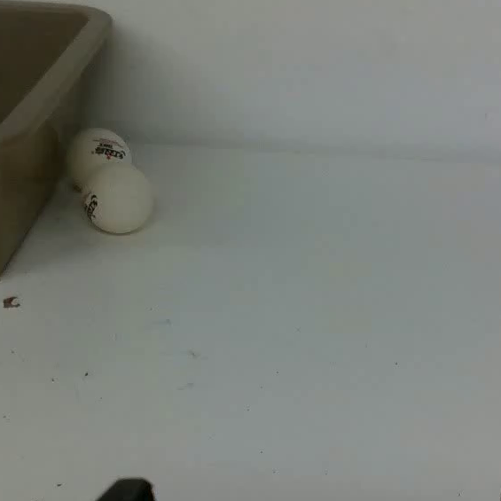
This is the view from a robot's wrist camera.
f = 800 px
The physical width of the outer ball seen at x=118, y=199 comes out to 3.9 centimetres.
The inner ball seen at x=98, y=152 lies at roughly 49.0 centimetres from the camera.
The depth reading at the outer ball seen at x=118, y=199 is 46.0 centimetres.
